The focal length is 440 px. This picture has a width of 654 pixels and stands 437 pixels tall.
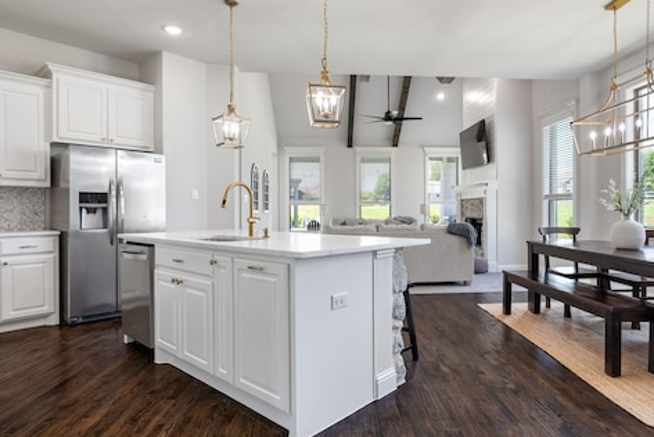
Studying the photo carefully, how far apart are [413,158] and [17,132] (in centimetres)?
821

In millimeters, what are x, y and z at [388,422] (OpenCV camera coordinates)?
(333, 1074, 2322)

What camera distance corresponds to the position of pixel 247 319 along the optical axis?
241 centimetres

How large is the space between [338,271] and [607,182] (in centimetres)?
453

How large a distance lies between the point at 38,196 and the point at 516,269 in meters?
6.46

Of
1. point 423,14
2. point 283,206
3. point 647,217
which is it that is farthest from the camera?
point 283,206

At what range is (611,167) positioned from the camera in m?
5.06

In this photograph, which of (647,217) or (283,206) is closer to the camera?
(647,217)

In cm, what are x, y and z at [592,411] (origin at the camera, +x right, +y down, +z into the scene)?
(147, 106, 233)

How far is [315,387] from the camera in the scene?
223 centimetres

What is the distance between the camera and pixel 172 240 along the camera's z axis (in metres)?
2.95

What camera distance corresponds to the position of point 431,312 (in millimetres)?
4461

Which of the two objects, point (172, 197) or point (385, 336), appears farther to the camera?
point (172, 197)

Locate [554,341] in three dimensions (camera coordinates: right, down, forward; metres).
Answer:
(1.85, 1.00, 3.41)

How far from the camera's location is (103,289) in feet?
14.8

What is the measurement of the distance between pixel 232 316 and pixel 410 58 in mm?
3700

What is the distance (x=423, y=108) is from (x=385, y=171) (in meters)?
1.77

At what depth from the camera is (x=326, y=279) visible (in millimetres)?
2257

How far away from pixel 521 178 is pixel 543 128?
0.88m

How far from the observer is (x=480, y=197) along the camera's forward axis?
7.73 meters

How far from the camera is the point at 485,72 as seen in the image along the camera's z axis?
5345mm

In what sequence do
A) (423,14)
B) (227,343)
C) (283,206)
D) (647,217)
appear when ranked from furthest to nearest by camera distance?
1. (283,206)
2. (647,217)
3. (423,14)
4. (227,343)

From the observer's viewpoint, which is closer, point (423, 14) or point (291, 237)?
point (291, 237)
